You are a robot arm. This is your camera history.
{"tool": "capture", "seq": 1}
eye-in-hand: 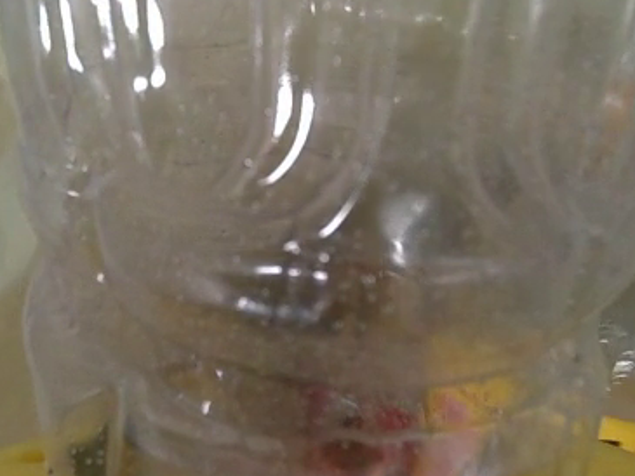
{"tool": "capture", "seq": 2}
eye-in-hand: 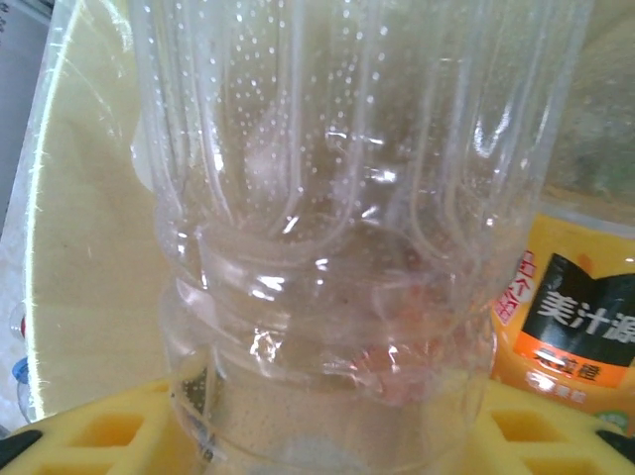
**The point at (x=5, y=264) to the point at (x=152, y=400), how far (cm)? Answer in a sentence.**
My estimate is 72.9 cm.

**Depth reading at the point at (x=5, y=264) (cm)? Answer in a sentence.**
I'd estimate 62.7 cm.

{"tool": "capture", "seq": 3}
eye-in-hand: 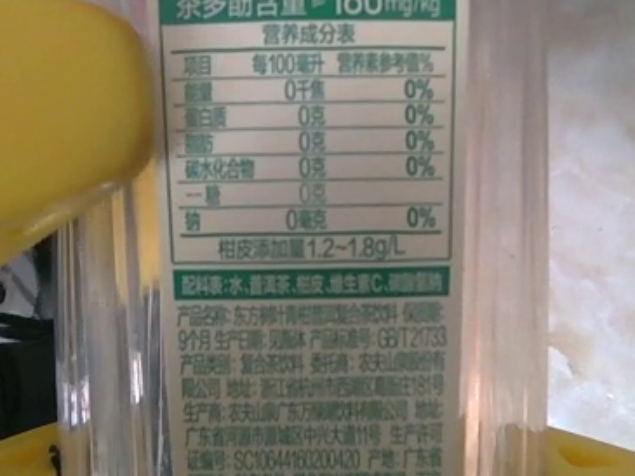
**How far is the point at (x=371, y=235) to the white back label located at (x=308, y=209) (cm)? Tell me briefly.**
Just about 0.7 cm.

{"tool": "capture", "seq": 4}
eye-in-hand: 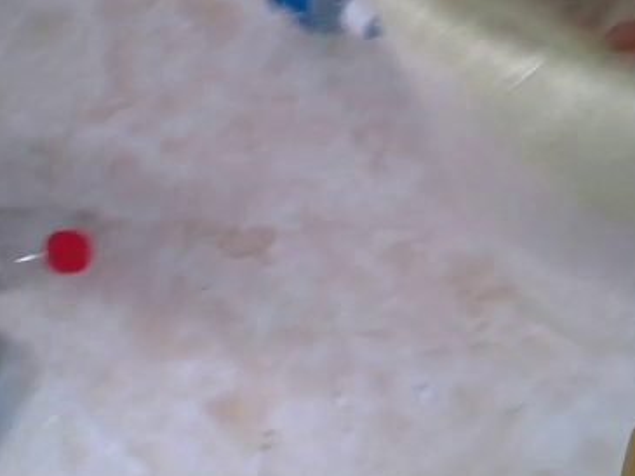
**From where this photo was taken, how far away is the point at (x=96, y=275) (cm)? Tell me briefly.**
51.4 cm.

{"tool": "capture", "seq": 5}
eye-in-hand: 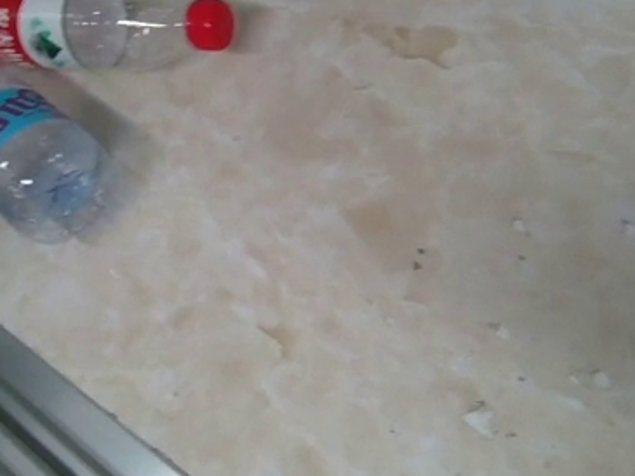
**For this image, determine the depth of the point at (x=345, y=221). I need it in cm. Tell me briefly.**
Estimated at 38.0 cm.

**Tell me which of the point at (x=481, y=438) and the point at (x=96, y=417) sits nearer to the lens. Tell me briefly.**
Going with the point at (x=481, y=438).

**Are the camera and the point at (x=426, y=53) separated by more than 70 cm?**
no

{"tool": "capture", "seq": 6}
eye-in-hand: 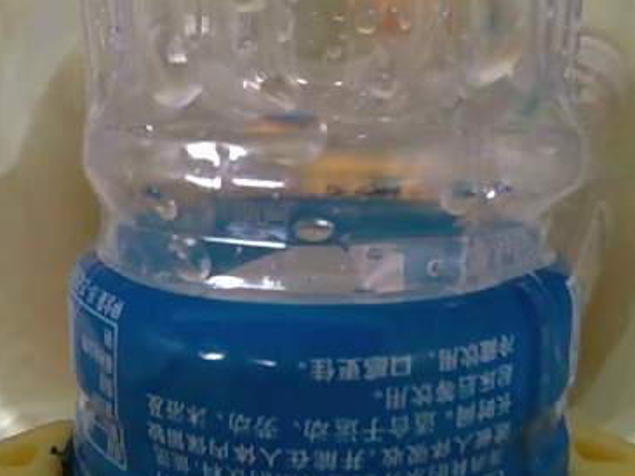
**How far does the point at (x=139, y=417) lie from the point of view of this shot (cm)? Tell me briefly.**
6.2 cm or so.

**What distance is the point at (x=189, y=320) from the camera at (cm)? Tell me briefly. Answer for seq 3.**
Looks like 7.4 cm.

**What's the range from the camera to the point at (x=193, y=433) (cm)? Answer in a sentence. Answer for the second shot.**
Its depth is about 7.3 cm.

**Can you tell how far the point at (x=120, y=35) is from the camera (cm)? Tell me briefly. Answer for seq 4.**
About 59.9 cm from the camera.

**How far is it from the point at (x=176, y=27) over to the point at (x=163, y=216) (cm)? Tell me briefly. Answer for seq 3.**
2.0 cm or so.

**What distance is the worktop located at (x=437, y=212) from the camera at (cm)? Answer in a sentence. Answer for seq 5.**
The camera is 36.5 cm from the worktop located at (x=437, y=212).

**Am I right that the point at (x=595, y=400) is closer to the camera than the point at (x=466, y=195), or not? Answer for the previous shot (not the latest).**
yes

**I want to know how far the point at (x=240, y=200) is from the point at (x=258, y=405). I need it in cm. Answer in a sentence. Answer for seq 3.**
They're about 2.3 cm apart.

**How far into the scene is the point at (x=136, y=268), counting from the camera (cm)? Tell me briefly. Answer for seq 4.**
Depth: 50.6 cm.

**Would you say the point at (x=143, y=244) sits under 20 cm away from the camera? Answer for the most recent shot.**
yes

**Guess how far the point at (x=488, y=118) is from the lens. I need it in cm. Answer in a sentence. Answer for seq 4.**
It's about 15.9 cm away.

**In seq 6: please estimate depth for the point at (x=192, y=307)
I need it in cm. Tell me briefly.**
Maybe 6.2 cm.

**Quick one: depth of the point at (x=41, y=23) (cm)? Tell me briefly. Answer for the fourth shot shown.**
63.7 cm or so.

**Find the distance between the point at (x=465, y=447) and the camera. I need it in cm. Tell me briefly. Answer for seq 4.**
Around 39.8 cm.

